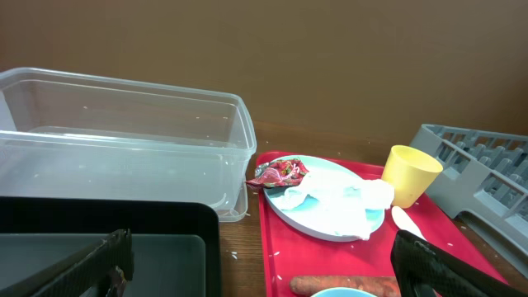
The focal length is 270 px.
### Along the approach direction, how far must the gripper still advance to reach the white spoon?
0.233 m

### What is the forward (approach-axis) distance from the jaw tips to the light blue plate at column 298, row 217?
0.212 m

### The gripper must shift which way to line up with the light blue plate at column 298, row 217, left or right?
right

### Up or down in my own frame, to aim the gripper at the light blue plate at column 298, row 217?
down

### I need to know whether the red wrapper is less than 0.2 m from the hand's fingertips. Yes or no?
no

